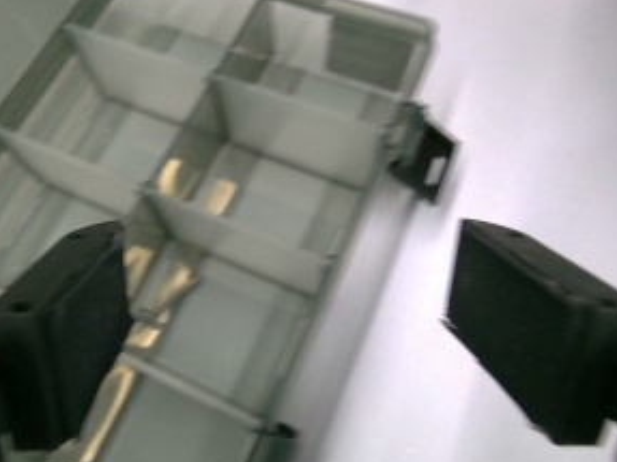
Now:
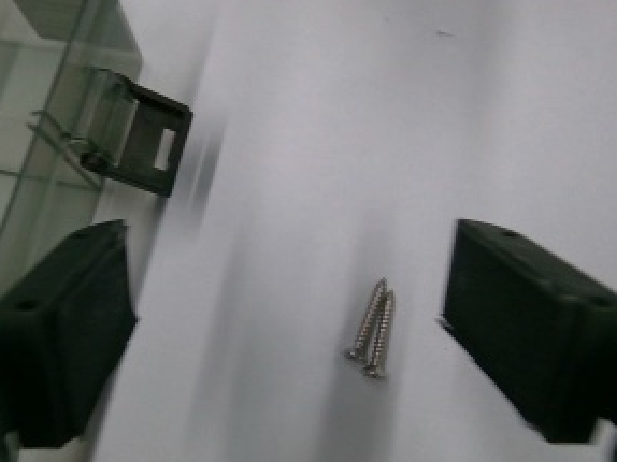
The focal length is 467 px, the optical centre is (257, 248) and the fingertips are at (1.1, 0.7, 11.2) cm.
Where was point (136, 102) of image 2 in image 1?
[423, 131]
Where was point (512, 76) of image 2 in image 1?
out of view
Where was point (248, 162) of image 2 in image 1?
[484, 193]
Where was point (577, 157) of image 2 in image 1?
out of view
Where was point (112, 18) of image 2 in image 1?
[420, 71]
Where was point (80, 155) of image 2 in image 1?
[389, 163]
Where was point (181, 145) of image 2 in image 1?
[447, 169]
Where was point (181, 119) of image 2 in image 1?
[450, 150]
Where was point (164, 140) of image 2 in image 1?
[435, 163]
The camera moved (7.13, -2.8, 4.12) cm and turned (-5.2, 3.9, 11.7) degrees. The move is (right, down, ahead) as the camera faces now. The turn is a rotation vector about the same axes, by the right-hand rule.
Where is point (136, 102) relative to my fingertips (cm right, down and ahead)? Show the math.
In image 1: (423, 131)
Lens distortion: small
Without the rotation = (423, 131) rotated by (5.2, -3.9, -11.7) degrees = (361, 59)
Shift in x = 361 − 136 = 225 px
Pixels from centre = 361 − 257 = 104 px
Depth = (focal length × move right − pixels from centre × move ahead) ÷ shift = (467 × 7.13 − 104 × 4.12) ÷ 225 = (3329.71 − 428.48) ÷ 225 = 2901.23 ÷ 225 = 12.9 cm
Right of the camera = (x − centre x) × depth ÷ focal length = (136 − 257) × 12.9 ÷ 467 = -3.3 cm
Down from the camera = (y − centre y) × depth ÷ focal length = (102 − 248) × 12.9 ÷ 467 = -4.0 cm
From the fingertips = (right, down, depth) − fingertips = (-3.3, -4.0, 12.9) − (1.1, 0.7, 11.2) = (-4.4, -4.7, 1.7) cm
Would closing now pinch that exact spot? no
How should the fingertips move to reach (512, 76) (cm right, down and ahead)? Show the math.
In image 1: out of view, so can't triangulate
Estimated depth ≈ 14.7 cm
Right of the camera = (x − centre x) × depth ÷ focal length = (512 − 257) × 14.7 ÷ 467 = 8.0 cm
Down from the camera = (y − centre y) × depth ÷ focal length = (76 − 248) × 14.7 ÷ 467 = -5.4 cm
From the fingertips = (right, down, depth) − fingertips = (8.0, -5.4, 14.7) − (1.1, 0.7, 11.2) = (6.9, -6.1, 3.5) cm
Would closing now pinch that exact spot? no
